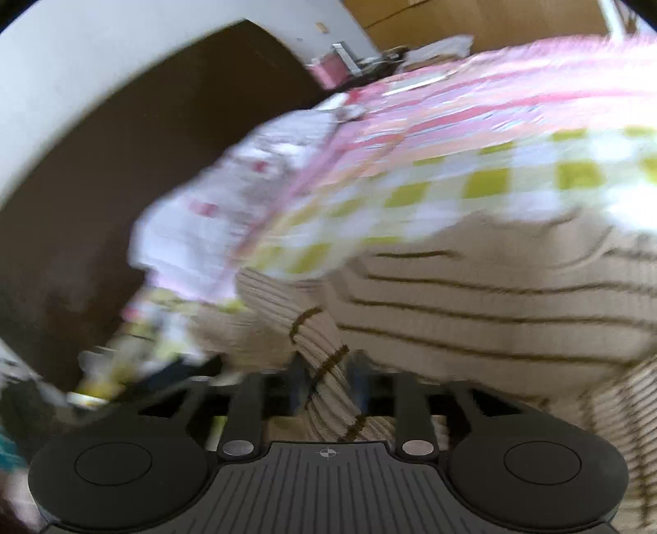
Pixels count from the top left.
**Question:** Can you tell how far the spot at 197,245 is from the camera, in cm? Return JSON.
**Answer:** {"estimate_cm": 54.3}

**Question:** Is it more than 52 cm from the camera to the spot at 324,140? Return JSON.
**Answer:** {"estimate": true}

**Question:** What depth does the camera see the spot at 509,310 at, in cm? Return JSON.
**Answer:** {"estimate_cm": 19.3}

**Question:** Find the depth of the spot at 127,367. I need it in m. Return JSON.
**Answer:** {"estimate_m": 0.597}

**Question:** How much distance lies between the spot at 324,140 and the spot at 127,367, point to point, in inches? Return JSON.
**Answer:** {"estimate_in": 29.0}

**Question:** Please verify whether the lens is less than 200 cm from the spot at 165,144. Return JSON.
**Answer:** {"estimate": true}

